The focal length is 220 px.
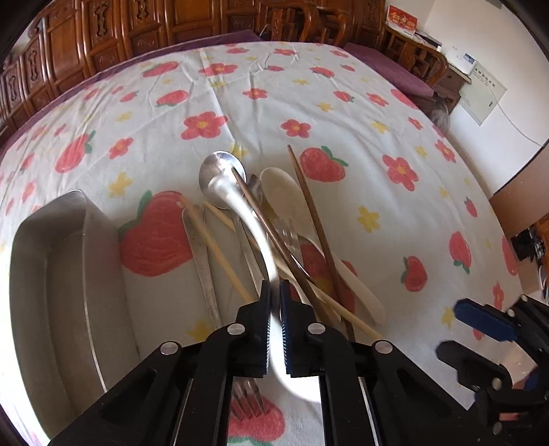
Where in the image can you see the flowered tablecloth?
[346, 110]

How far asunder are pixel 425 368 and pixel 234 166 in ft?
0.83

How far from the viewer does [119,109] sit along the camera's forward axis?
0.795ft

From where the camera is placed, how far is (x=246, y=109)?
0.812ft

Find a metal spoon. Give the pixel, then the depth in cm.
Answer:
(219, 169), 17.1 cm

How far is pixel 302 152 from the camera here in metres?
0.22

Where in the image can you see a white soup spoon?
(256, 233)

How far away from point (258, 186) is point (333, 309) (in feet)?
0.37

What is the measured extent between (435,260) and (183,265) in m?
0.24

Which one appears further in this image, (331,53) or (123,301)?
(331,53)

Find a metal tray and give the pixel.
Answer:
[47, 275]

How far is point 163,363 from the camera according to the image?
5.5cm

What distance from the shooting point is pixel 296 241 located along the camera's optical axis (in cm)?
16.6

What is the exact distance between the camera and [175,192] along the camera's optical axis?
181mm

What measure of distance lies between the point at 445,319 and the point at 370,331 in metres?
0.10

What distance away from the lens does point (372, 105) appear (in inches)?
11.76

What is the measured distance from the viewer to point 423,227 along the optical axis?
195 mm

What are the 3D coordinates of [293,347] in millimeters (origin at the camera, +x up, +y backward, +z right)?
(-45, -70, 7)

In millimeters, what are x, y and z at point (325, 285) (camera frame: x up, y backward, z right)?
(-47, -158, 39)

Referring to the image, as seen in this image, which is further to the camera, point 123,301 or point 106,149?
point 106,149

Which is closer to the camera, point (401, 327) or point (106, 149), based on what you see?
point (401, 327)
